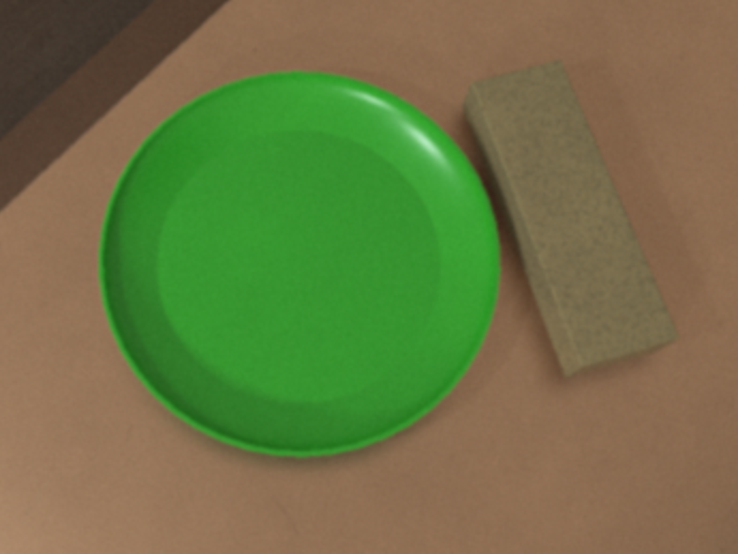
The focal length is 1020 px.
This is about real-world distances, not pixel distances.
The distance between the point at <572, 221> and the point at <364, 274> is 12.2 centimetres.
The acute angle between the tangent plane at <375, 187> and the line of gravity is 90°.
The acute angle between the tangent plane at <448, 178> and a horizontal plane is 31°.
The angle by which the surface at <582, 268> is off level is 0°.
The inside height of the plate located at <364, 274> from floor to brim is 1.9 centimetres.
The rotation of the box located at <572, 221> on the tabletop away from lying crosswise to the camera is 73°.
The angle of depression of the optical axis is 74°.
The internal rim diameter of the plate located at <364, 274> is 22.4 centimetres.
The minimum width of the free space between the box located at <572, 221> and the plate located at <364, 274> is 1.3 centimetres.
